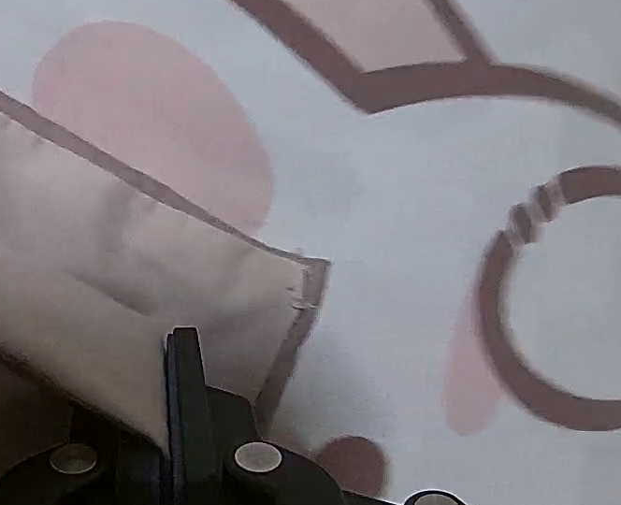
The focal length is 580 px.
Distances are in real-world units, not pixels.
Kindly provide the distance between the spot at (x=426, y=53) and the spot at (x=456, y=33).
~1.7 centimeters
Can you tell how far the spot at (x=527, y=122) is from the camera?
~17.5 centimeters
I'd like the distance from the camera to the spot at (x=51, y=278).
~10.6 centimeters
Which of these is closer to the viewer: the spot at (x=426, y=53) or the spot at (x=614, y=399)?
the spot at (x=426, y=53)
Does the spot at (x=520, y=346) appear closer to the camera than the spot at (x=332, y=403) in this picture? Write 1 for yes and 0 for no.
0
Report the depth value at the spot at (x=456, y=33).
~16.5 centimeters
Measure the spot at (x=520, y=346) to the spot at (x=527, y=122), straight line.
~6.9 centimeters
